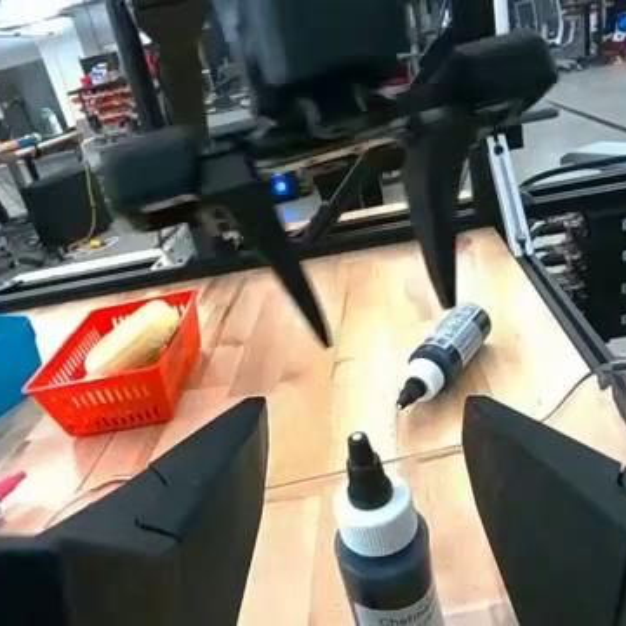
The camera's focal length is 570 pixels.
To line up with the dark bottle at (385, 531), the gripper should sidestep right.
Pushing the red basket at (126, 400) to the dark bottle at (385, 531) moves it, in depth from the camera, closer
The photo shows the dark bottle at (385, 531), relative to the red basket at (126, 400), on the right.
